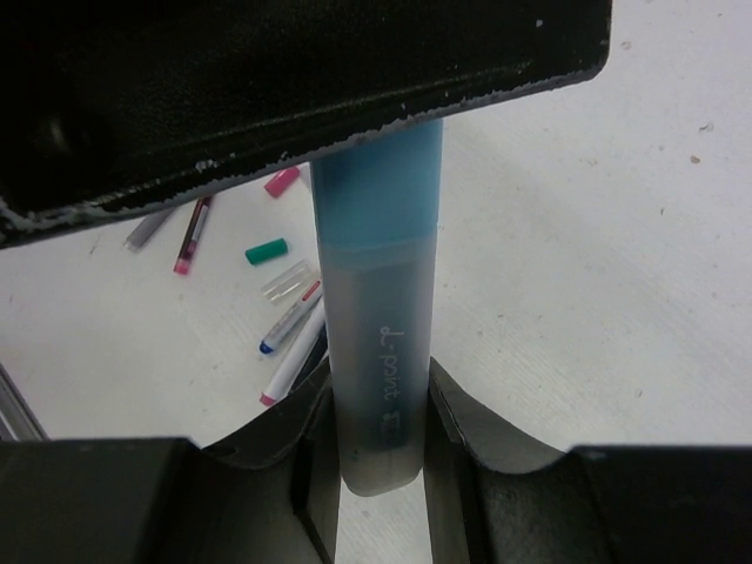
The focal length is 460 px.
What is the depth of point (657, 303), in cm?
31.1
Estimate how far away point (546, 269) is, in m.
0.327
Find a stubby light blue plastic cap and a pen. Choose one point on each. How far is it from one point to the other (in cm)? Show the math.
Stubby light blue plastic cap: pixel (374, 188), depth ≈ 8.1 cm
Pen: pixel (196, 223), depth ≈ 37.0 cm
Offset across the image ≈ 15.3 cm
Depth offset = 37.0 - 8.1 = 28.9 cm
Straight-line distance = sqrt(offset across the image^2 + depth offset^2) = sqrt(15.3^2 + 28.9^2) = 32.7 cm
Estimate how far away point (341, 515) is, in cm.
30.9
